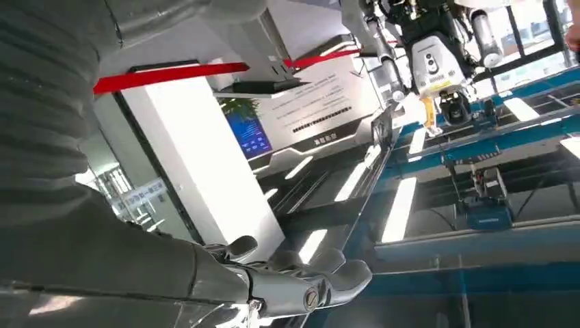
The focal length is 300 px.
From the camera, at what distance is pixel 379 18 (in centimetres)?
203.4
